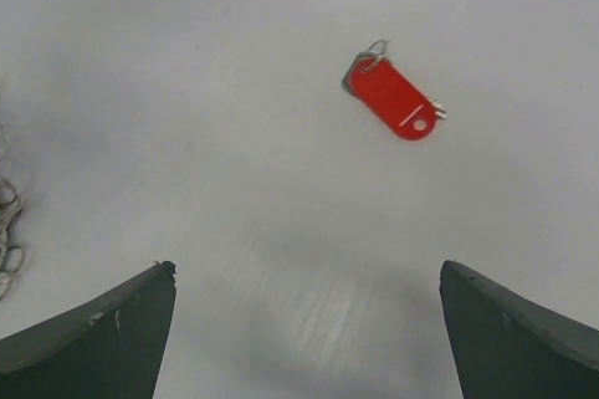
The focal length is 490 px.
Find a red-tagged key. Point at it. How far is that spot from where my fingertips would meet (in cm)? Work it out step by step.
Where the fingertips would meet: pixel (306, 274), depth ≈ 14.9 cm
Red-tagged key: pixel (374, 81), depth ≈ 23.0 cm
Ahead = object depth - fingertip depth = 23.0 - 14.9 = 8.1 cm
Right of the fingertips ≈ 3.2 cm
Down from the fingertips ≈ -8.2 cm
Straight-line distance = √(ahead² + right² + down²) = √(8.1² + 3.2² + (-8.2)²) = 12.0 cm
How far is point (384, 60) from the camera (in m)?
0.23
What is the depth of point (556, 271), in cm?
20.2
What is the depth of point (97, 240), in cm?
23.5
